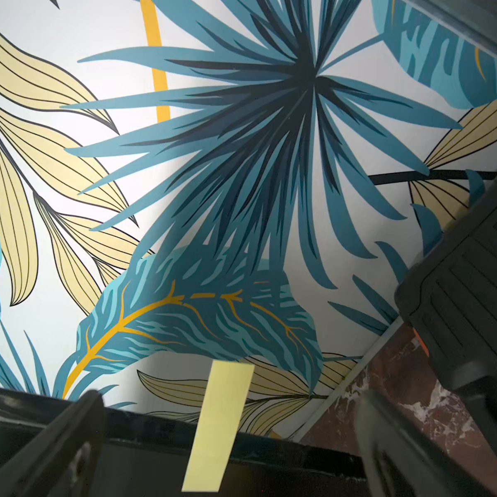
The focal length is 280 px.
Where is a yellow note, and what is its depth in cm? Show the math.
Location: (198, 477)
Edges: (198, 423), (236, 432)
Span in the image = sqrt((236 - 198)**2 + (432 - 423)**2) = 39 px
Real span ~ 1.9 cm
Depth = focal length * real span / span in the image = 280 * 1.9 / 39 = 13.6 cm
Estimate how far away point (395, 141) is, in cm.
33.3
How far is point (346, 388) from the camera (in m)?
0.47
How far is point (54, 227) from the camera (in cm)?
40.1
